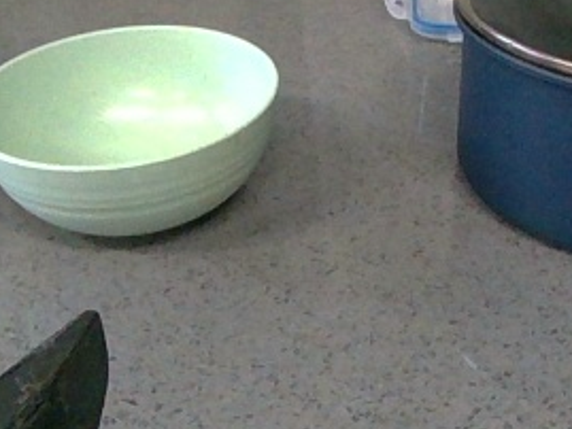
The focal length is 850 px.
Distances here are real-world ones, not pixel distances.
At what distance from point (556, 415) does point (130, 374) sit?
143mm

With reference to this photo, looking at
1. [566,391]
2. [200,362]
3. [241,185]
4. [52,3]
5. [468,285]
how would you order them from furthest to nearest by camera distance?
[52,3] → [241,185] → [468,285] → [200,362] → [566,391]

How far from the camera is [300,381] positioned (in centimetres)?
29.3

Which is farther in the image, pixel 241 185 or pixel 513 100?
pixel 241 185

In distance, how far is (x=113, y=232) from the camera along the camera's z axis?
1.144 feet

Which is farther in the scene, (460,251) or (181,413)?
(460,251)

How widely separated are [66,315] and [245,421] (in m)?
0.088

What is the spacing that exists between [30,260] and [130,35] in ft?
0.411

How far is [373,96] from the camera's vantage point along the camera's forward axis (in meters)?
0.461

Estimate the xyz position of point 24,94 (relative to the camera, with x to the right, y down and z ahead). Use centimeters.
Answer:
(-11.8, -5.5, 39.5)

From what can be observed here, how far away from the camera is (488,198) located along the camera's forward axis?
0.362 metres

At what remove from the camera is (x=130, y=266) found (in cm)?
34.9

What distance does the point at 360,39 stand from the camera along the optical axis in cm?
52.5

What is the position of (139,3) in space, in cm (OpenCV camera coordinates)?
(-10.2, -14.9, 59.6)

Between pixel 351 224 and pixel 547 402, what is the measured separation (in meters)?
0.120

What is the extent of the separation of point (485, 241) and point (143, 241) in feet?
0.468

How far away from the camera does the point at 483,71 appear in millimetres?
329

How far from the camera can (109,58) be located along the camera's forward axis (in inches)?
16.56

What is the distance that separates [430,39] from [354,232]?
0.208 metres

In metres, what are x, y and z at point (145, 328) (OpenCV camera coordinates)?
(-0.050, 0.041, 0.319)

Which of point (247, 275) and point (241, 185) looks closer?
point (247, 275)

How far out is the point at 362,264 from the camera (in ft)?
1.120

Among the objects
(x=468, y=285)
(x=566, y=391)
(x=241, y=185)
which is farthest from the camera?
(x=241, y=185)
